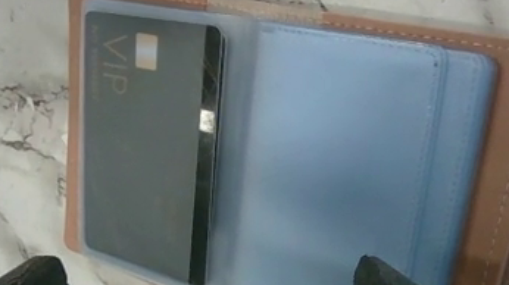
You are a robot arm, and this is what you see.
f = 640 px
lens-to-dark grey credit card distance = 20.1 centimeters.
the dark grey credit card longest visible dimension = 8.4 centimeters.
